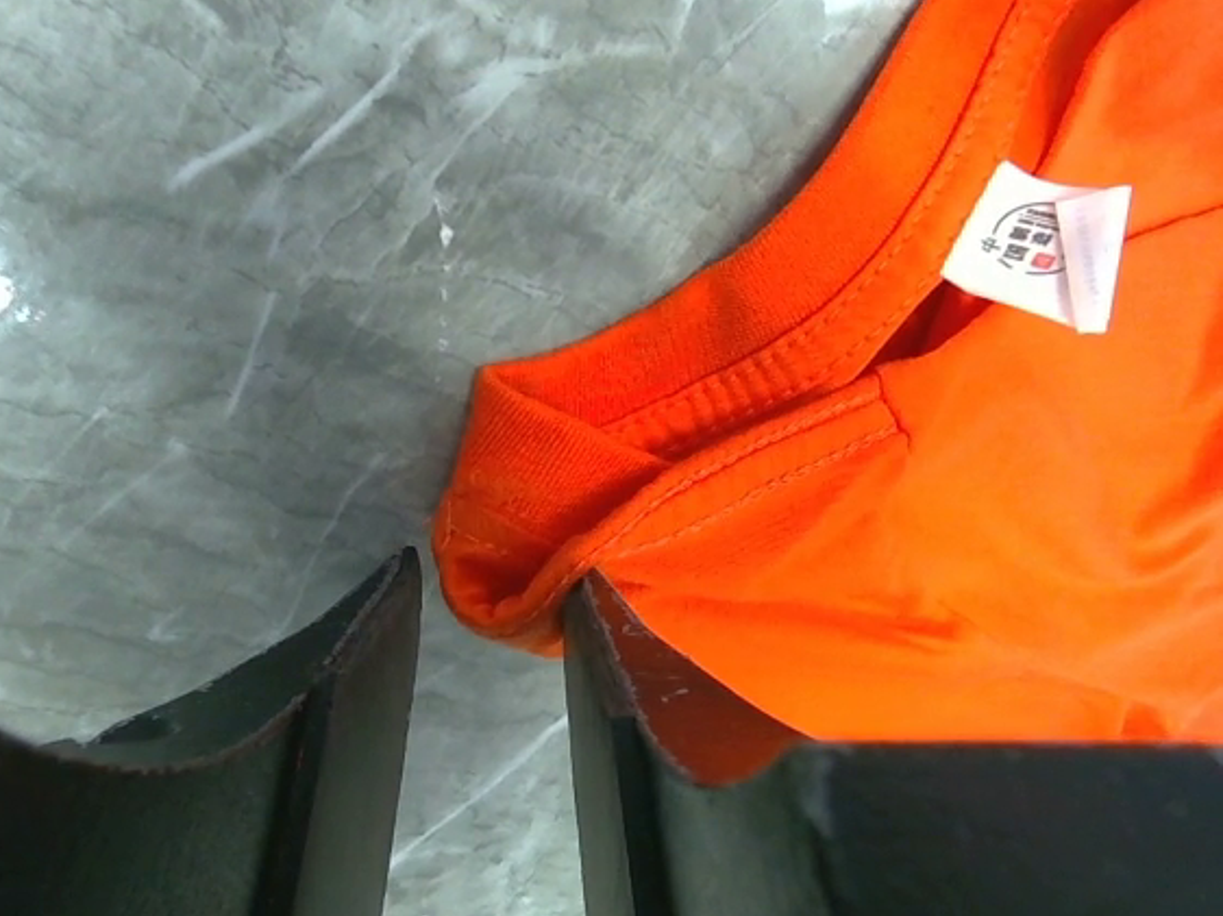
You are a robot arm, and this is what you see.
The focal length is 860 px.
**Question:** gripper aperture needed for the white label? I need it in mm.
**Answer:** About 24 millimeters

**Question:** Depth to the fabric, please. I need it in mm.
**Answer:** About 187 millimeters

**Question:** Taking depth into account, what's the distance between the white label at [1036, 251] and the fabric at [910, 508]? I need it in mm.
**Answer:** About 58 millimeters

